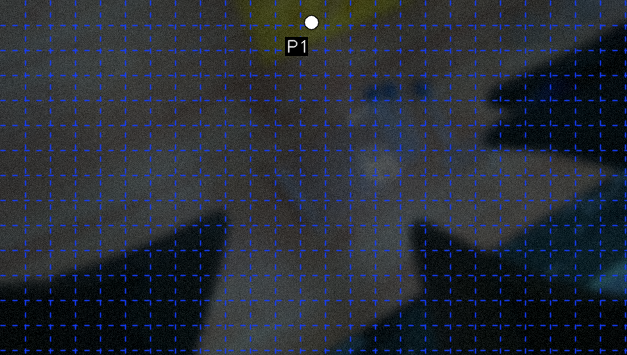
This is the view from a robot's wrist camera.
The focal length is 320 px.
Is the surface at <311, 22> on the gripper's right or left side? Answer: left
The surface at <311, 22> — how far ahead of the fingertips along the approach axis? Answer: 24.5cm
